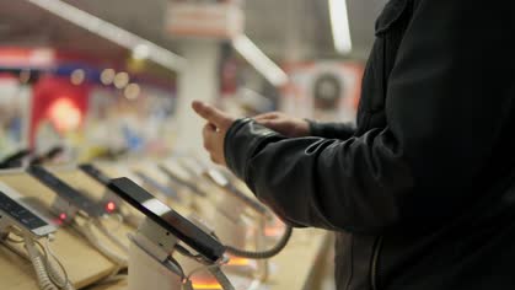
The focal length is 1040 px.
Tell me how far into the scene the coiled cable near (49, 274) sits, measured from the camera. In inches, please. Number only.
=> 53.1
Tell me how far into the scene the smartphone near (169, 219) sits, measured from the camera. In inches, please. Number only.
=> 46.1
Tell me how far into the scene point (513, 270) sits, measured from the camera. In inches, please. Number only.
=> 44.0
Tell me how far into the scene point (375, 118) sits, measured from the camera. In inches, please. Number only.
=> 46.4
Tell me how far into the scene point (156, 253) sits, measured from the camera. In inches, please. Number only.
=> 46.9
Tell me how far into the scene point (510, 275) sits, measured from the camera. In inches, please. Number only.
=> 44.0
